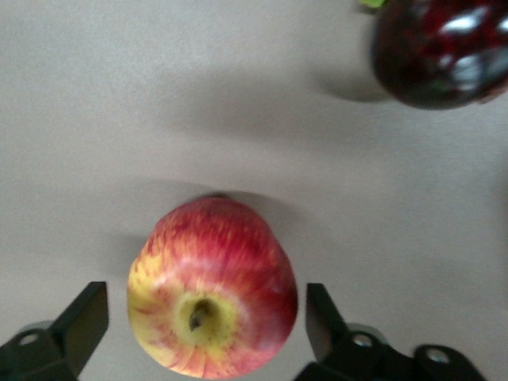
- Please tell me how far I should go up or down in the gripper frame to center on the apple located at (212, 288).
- Around 2.5 centimeters up, I think.
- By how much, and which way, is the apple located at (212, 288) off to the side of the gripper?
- 0.5 centimeters right to line up with the apple located at (212, 288).
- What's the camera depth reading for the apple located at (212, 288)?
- 12.0 centimeters, roughly.
